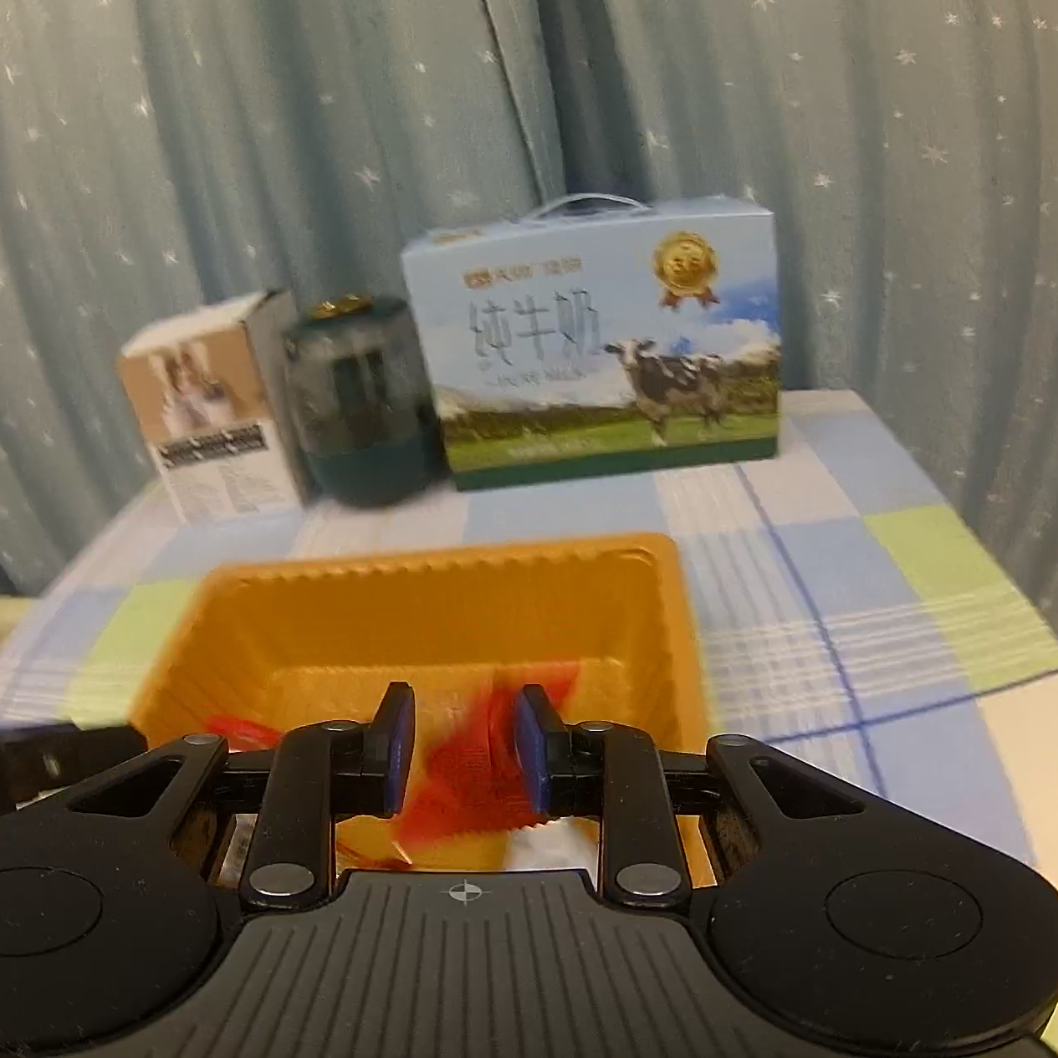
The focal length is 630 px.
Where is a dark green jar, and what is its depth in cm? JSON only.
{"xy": [361, 399], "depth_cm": 47.6}
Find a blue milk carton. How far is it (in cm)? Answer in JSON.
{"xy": [612, 339], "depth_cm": 43.2}
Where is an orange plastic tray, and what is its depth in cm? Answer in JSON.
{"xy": [278, 644], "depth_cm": 37.0}
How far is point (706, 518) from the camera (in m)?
0.423
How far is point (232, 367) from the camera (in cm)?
47.5
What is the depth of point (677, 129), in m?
0.468
